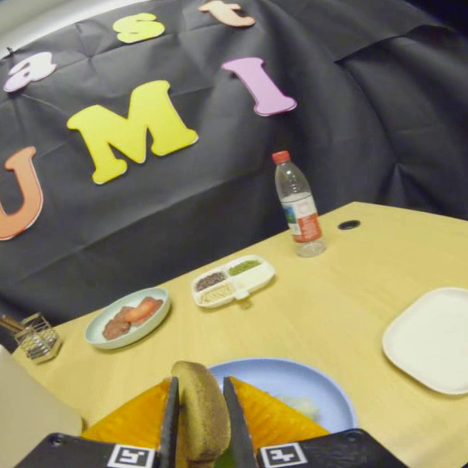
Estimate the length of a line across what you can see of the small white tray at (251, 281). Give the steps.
Physical size ≈ 17.2 cm
Opposite edges: (193, 299), (270, 264)
Apparent size = √((270 - 193)² + (299 - 264)²) = 85 px
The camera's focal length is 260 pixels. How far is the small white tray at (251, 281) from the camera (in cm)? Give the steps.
Depth = focal length · physical size / apparent size = 260 · 17.2 / 85 = 52.6 cm
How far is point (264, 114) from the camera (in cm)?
71.0
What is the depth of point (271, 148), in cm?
75.2
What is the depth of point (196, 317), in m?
0.446
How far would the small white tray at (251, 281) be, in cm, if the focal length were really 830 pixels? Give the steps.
Depth = focal length · physical size / apparent size = 830 · 17.2 / 85 = 168.0 cm
